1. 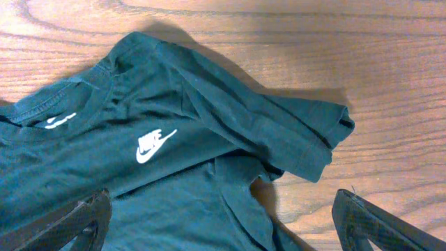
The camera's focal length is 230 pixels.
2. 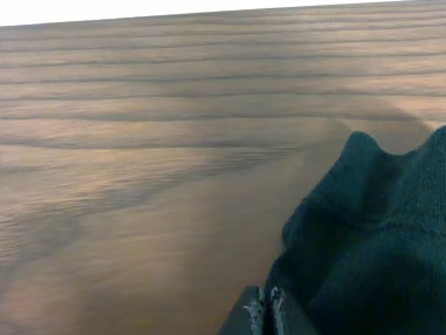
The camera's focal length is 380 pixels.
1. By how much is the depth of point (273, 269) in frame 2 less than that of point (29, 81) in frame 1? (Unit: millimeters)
151 millimeters
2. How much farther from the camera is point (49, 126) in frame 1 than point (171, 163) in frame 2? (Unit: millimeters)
131 millimeters
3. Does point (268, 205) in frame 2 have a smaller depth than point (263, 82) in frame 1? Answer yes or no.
Yes
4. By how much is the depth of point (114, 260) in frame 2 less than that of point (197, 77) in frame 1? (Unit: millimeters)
97 millimeters
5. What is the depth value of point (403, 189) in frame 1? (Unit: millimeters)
About 209 millimeters
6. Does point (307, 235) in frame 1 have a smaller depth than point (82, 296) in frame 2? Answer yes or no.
No
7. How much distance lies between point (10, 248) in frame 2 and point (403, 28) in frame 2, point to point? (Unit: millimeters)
About 154 millimeters
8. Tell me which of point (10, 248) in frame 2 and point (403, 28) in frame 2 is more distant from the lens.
Point (403, 28) in frame 2
